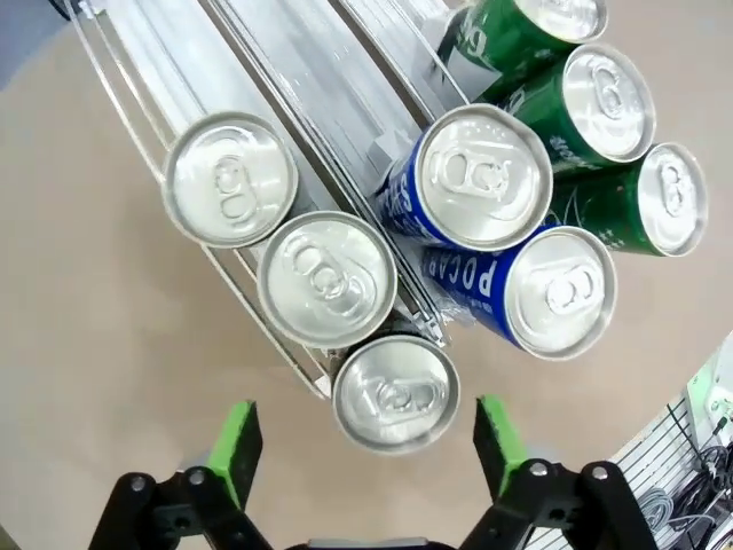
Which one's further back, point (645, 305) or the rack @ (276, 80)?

point (645, 305)

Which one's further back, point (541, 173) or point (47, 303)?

point (47, 303)

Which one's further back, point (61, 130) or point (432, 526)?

point (432, 526)

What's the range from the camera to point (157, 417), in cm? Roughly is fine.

28

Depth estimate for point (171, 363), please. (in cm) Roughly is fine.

27

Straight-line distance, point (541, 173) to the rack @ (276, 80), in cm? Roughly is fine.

19

